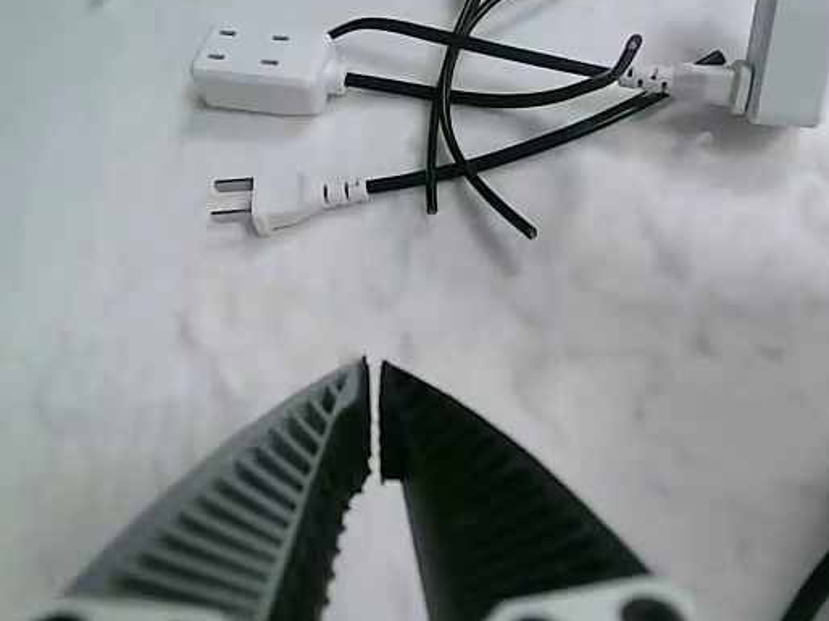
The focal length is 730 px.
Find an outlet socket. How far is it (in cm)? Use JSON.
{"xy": [265, 71], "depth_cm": 26.0}
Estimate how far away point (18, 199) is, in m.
0.278
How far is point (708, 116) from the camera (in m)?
0.234
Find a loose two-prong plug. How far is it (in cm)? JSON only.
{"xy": [274, 197], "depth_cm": 23.9}
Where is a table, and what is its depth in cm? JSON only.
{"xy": [74, 320], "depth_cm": 24.4}
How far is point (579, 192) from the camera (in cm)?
23.0
